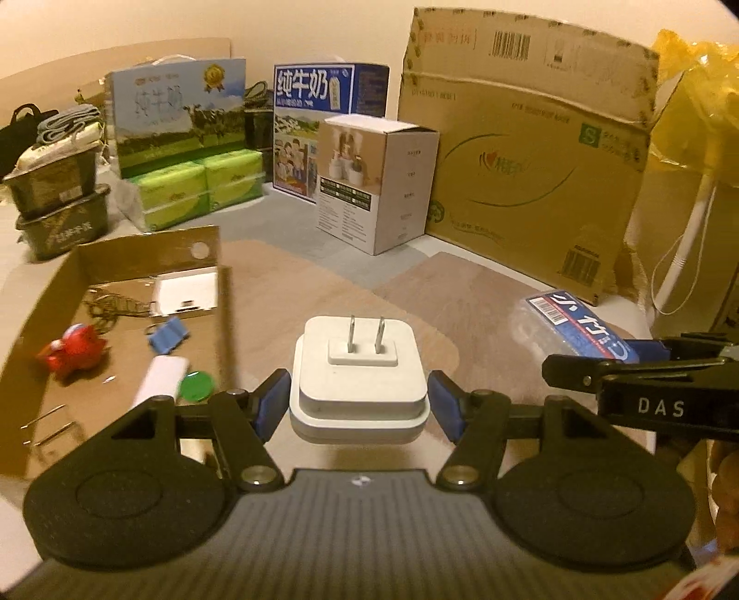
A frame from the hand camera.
Prompt: How far does the camera sit from the spot at pixel [235, 341]?
Response: From where the picture was taken, the spot at pixel [235, 341] is about 12.9 inches away.

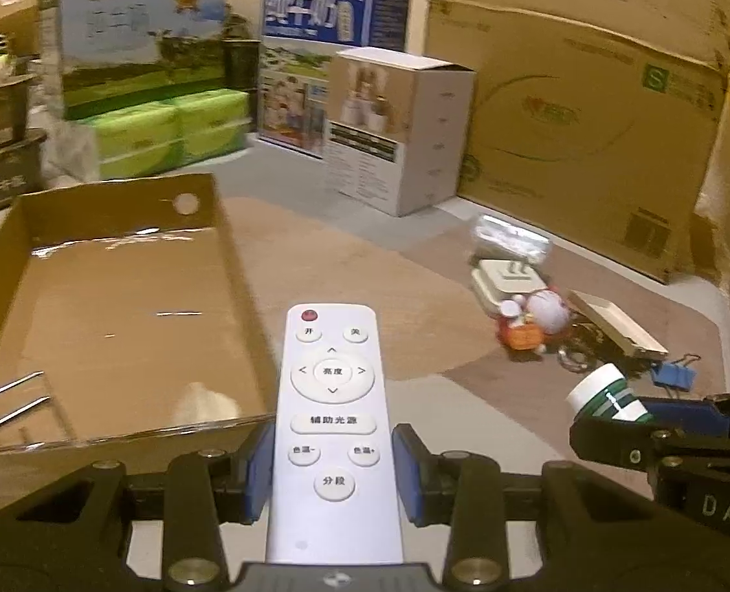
Prompt: How far does the camera sit from the spot at pixel [50, 163]?
Response: From where the picture was taken, the spot at pixel [50, 163] is about 24.6 inches away.

